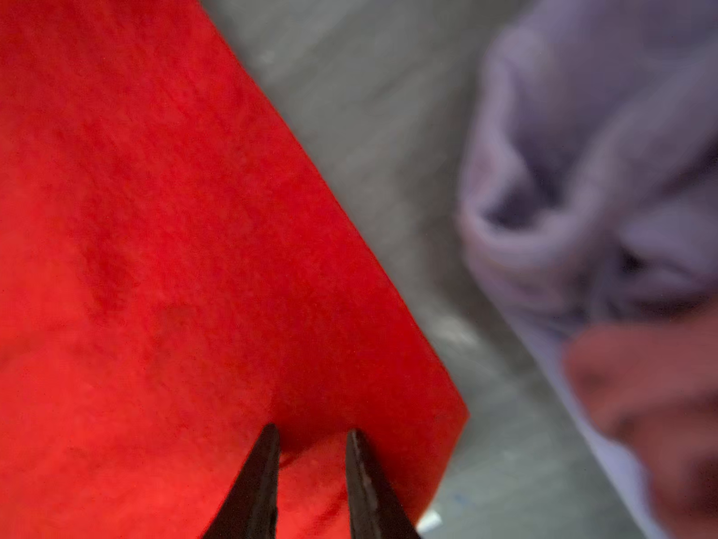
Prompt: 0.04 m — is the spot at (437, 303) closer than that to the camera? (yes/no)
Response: No

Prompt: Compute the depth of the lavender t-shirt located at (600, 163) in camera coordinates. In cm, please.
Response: 5.9 cm

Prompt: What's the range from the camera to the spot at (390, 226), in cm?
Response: 8.3 cm

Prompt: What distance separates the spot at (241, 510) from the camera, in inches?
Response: 2.3 in

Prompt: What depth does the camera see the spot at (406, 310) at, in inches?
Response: 3.4 in

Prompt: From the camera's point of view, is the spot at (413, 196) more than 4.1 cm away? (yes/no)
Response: Yes

